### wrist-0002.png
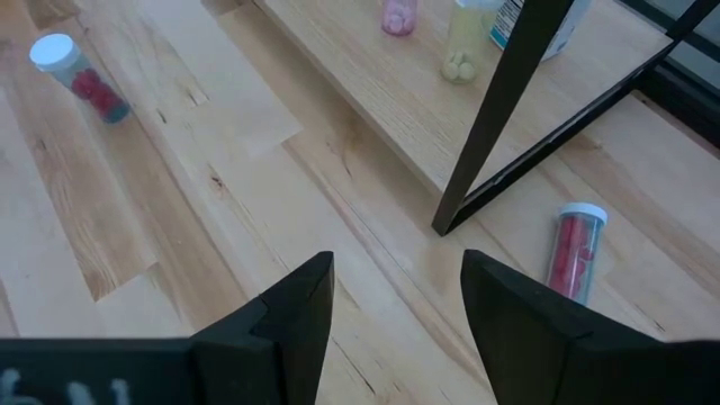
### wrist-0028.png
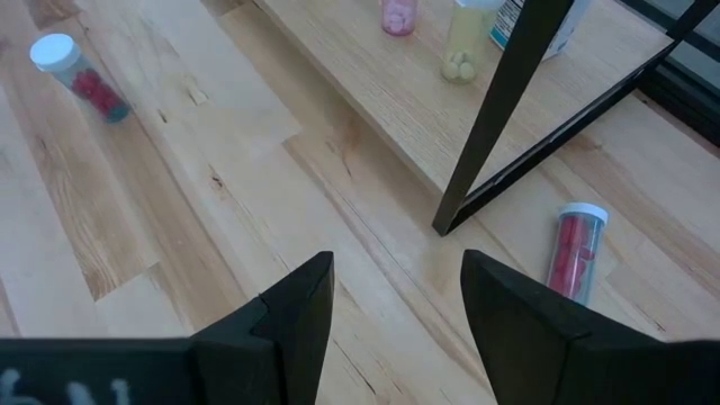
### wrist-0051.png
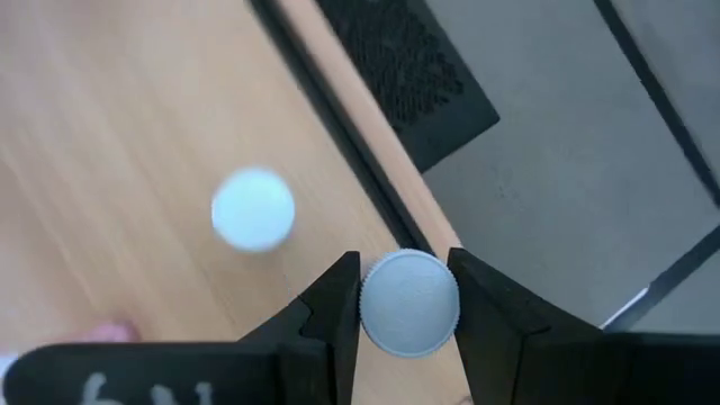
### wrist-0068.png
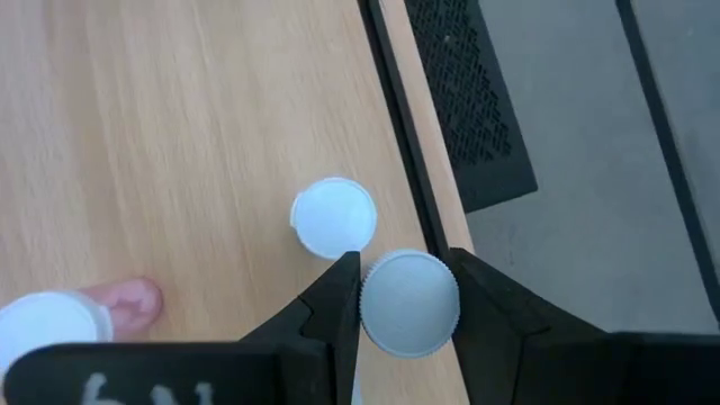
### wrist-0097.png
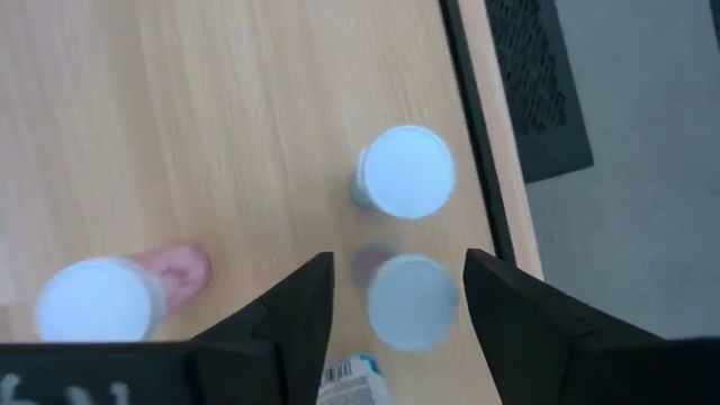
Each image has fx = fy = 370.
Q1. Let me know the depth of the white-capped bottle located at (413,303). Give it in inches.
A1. About 3.9 inches.

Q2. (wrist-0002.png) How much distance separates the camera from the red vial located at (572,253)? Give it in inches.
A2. About 8.6 inches.

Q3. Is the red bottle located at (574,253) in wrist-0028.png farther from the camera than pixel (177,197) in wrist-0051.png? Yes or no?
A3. Yes.

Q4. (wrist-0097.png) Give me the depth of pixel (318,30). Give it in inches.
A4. About 6.2 inches.

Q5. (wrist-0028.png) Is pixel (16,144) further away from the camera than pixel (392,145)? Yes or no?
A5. Yes.

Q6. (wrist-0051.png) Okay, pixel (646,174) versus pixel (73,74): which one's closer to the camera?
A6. Pixel (73,74).

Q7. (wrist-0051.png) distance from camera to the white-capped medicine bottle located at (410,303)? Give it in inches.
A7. About 3.6 inches.

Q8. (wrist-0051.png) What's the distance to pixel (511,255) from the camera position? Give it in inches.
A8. About 45.3 inches.

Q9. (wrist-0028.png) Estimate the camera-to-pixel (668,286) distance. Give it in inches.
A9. About 8.7 inches.

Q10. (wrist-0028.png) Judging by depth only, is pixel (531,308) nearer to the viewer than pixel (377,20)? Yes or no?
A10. Yes.

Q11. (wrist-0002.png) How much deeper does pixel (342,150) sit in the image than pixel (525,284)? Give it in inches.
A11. About 7.3 inches.

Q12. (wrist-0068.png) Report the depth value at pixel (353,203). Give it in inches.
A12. About 4.5 inches.

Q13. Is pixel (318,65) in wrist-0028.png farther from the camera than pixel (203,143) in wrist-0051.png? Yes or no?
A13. Yes.

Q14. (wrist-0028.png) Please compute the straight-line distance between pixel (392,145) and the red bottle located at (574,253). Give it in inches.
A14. About 5.0 inches.

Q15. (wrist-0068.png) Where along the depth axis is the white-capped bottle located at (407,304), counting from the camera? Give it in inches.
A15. About 3.6 inches.

